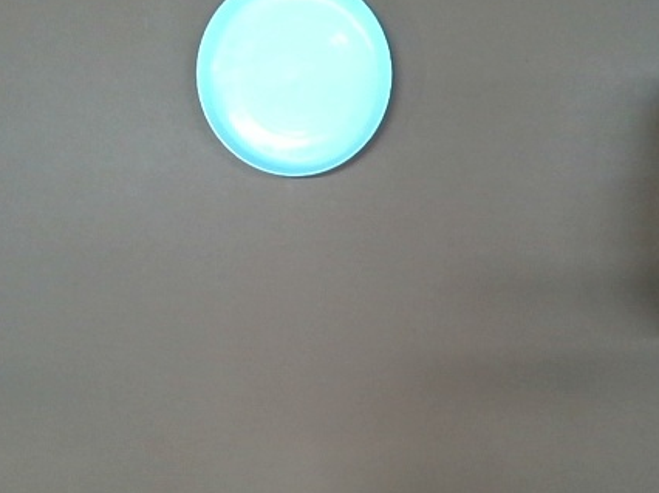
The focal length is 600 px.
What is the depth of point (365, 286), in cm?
61.3
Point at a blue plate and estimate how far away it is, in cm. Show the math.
Position in the image: (296, 73)
Endpoints: (197, 73), (392, 73)
Apparent size = 392 − 197 = 195 px
Physical size ≈ 18.5 cm
Depth = focal length × physical size ÷ apparent size = 600 × 18.5 ÷ 195 = 56.9 cm
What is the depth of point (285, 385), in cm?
63.4
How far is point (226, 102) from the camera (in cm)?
57.6
